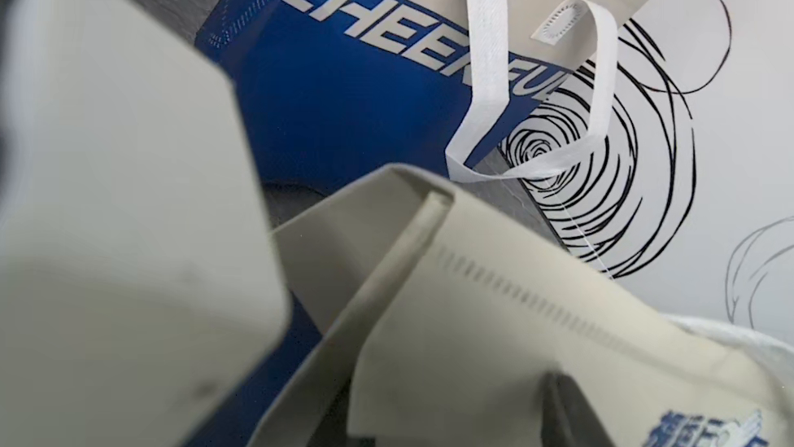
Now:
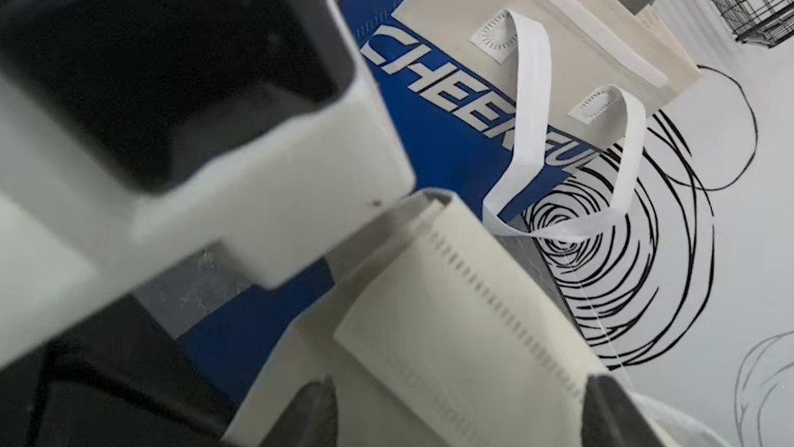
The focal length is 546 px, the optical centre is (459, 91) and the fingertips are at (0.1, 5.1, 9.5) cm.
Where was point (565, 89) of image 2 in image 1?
[525, 10]
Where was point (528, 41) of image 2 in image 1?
out of view
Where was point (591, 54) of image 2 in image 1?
out of view
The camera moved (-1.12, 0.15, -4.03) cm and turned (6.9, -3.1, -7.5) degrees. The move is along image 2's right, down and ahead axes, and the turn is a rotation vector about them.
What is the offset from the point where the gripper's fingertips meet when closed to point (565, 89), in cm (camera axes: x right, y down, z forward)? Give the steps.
Match in image 1: (525, 10)
Lens distortion: small
Without the rotation = (525, 10) rotated by (-6.9, 3.1, 7.5) degrees = (560, 87)
Parallax in x = 560 - 565 = -5 px, too small to triangulate
Depth by eye ≈ 33.5 cm
Right of the camera = (x - centre x) * depth / focal length = (565 - 459) * 33.5 / 546 = 6.5 cm
Down from the camera = (y - centre y) * depth / focal length = (89 - 91) * 33.5 / 546 = -0.1 cm
Offset = (right, down, depth) - fingertips = (6.5, -0.1, 33.5) - (0.1, 5.1, 9.5) = (6.4, -5.2, 24.0) cm
If I closed now, would that point be between the fingertips? no
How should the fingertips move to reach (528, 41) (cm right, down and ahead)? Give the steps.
Match in image 1: out of view, so can't triangulate
Depth by eye ≈ 28.8 cm
Right of the camera ≈ 3.6 cm
Down from the camera ≈ -2.4 cm
Offset = (right, down, depth) - fingertips = (3.6, -2.4, 28.8) - (0.1, 5.1, 9.5) = (3.5, -7.5, 19.3) cm
If I closed now, would that point be between the fingertips? no
